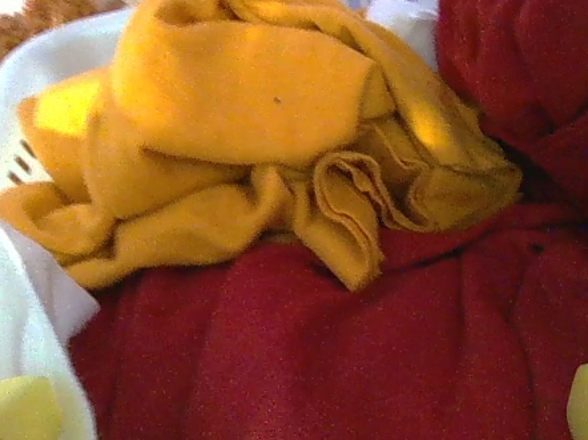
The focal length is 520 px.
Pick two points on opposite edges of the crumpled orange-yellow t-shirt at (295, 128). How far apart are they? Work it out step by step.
Physical size ~ 16.4 cm
Edges: (22, 127), (479, 129)
Size in pixels = sqrt((479 - 22)**2 + (129 - 127)**2) = 457 px
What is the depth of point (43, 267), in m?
0.118
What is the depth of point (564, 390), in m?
0.099
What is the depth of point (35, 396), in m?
0.088
